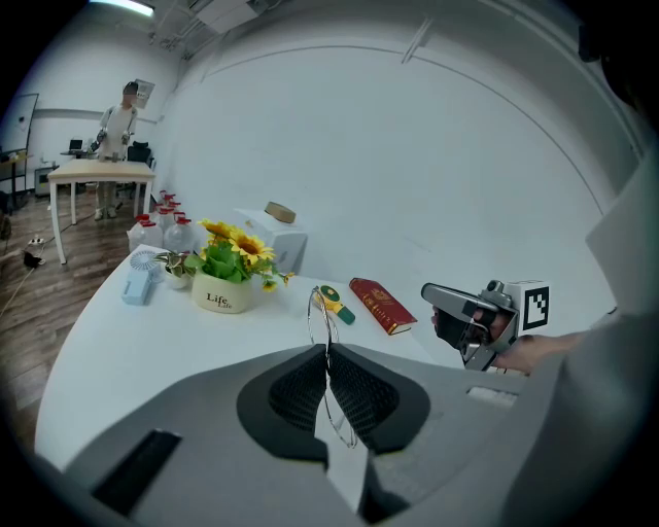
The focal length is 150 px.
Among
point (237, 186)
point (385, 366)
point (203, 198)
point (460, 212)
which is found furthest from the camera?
point (203, 198)

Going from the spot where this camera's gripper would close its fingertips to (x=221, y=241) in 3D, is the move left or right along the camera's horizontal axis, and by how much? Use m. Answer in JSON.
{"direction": "left", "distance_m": 0.212}

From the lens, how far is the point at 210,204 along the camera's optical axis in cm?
117.3

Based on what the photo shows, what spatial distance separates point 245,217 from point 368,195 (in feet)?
1.974

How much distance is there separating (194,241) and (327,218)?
1.251 meters

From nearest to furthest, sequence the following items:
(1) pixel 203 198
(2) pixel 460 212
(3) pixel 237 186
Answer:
1. (2) pixel 460 212
2. (3) pixel 237 186
3. (1) pixel 203 198

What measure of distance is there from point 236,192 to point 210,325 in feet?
3.777

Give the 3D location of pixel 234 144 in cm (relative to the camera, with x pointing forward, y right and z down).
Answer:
(97.8, -79.1, -100.6)

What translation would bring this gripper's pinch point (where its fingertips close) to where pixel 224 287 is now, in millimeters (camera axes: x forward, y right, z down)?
(152, -207, -11)

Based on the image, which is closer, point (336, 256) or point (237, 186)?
point (336, 256)

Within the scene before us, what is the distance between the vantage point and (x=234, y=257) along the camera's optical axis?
0.833 ft

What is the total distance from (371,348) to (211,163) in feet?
6.090

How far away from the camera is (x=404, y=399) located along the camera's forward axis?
0.136ft

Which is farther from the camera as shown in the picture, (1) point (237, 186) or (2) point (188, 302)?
(1) point (237, 186)

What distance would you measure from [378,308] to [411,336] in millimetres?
184

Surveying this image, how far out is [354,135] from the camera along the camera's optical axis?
69.1cm

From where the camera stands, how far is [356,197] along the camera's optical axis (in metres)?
0.756

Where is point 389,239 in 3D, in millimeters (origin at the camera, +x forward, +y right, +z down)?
(739, 299, -130)

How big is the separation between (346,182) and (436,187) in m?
0.450

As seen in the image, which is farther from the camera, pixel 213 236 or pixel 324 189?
pixel 324 189

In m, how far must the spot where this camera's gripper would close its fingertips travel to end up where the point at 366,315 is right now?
0.462

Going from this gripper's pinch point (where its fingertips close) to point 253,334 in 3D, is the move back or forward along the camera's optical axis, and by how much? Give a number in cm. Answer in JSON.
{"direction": "forward", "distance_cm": 17.4}

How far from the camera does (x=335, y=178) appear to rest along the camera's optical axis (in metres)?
0.774

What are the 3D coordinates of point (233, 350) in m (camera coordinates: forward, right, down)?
(0.232, -0.172, 0.153)

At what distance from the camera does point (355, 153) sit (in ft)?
2.336

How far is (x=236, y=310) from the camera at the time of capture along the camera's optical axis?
295 mm

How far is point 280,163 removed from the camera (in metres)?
0.867
